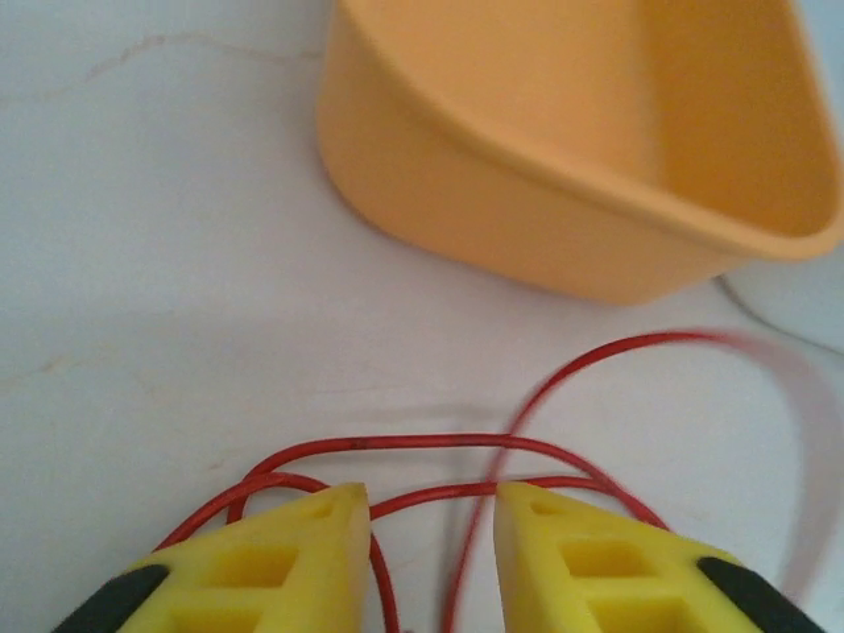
Left or right: which way must the jaws travel to line up with the orange bin at 608,150?

The answer is right.

Range to the orange bin at 608,150?

It's about 21.6 centimeters away.

As the gripper's camera sees it, which way, up or down, to aim at the orange bin at 608,150?

Up.

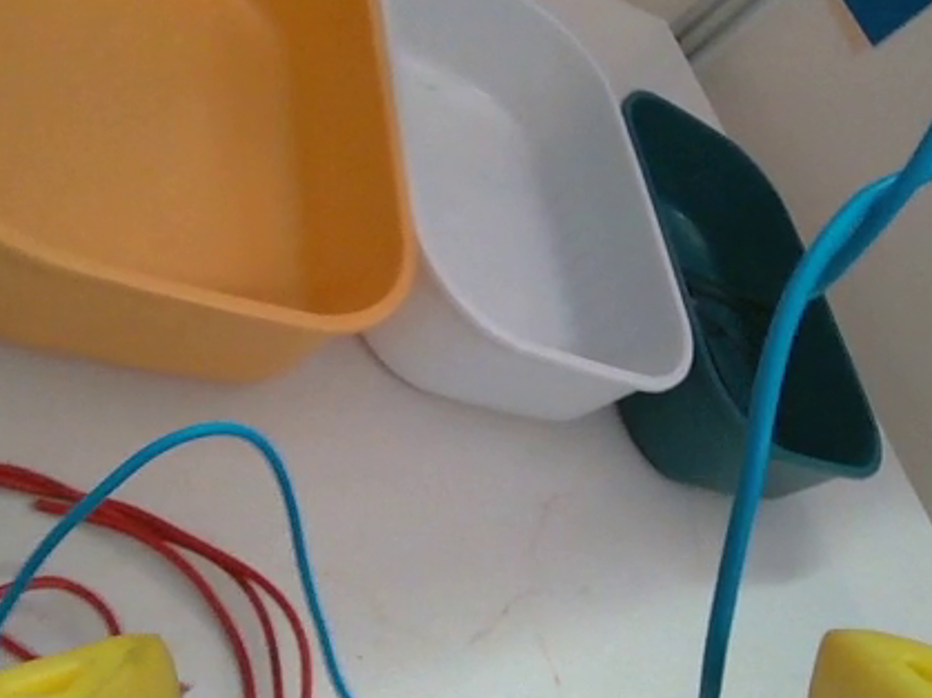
Left or right: which way must the jaws travel to line up with the orange bin at 150,176?

The answer is left.

Range to the white bin at 546,310?

It's about 46.0 centimeters away.

